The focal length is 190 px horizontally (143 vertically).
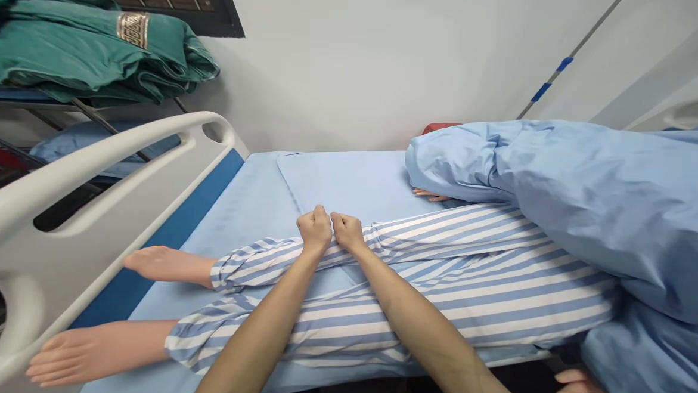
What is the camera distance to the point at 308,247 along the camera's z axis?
1.049ft

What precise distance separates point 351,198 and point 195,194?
44.8cm

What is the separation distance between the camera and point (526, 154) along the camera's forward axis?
0.354 meters

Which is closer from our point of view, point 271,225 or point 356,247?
point 356,247

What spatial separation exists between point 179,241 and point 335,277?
0.406 meters

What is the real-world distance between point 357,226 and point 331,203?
244 mm

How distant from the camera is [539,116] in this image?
1072 mm

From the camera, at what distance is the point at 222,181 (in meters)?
0.685

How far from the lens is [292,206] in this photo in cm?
60.1

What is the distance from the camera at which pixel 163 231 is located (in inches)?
18.05

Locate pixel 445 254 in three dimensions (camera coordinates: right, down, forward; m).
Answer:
(0.239, 0.186, 0.438)

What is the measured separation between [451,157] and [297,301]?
52.5 cm

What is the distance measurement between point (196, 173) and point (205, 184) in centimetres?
5.3

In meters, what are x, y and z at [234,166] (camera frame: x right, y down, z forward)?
(-0.445, -0.158, 0.763)

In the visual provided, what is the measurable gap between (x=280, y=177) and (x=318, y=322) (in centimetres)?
59.2

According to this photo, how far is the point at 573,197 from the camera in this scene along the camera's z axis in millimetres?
281

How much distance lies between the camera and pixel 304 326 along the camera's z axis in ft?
0.971

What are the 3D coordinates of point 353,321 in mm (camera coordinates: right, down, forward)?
(8, 264, 298)

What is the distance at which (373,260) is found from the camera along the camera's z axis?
1.085 feet
